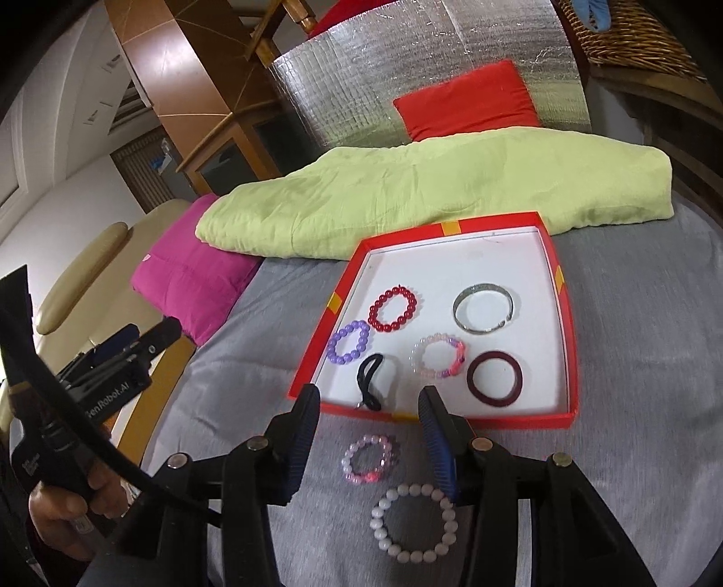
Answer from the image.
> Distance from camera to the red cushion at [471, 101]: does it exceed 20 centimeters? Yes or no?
Yes
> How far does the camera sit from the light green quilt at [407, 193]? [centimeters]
37.6 centimeters
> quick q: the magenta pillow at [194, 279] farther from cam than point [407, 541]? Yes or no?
Yes
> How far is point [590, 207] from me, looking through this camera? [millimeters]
247 millimeters
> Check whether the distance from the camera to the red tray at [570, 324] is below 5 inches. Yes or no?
No
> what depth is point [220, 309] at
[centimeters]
53.0 centimeters
